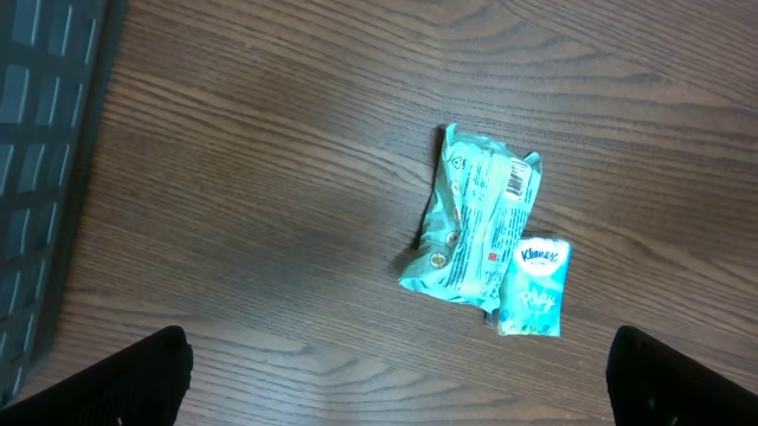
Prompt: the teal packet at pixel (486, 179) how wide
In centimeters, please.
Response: Roughly 6.8 cm.

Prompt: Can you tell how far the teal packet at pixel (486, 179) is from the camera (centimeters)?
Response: Approximately 26.9 cm.

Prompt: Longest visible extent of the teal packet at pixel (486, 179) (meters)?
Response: About 0.119 m, I think.

